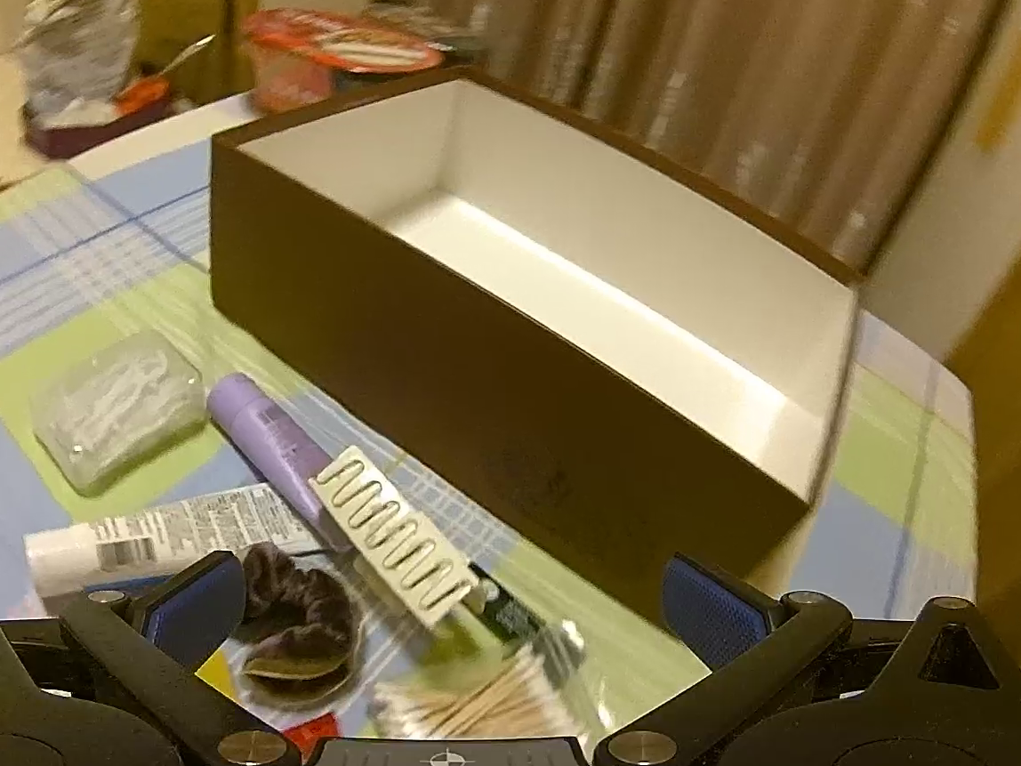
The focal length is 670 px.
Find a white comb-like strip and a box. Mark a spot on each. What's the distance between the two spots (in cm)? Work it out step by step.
White comb-like strip: at (396, 537), depth ≈ 26.1 cm
Box: at (638, 429), depth ≈ 25.3 cm
Gap in the image plane ≈ 10.4 cm
Depth gap = 26.1 - 25.3 = 0.8 cm
Total distance = sqrt(gap in the image plane^2 + depth gap^2) = sqrt(10.4^2 + 0.8^2) = 10.4 cm
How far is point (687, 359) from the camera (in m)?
0.460
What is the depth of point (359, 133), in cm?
42.3
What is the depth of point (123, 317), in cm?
37.8
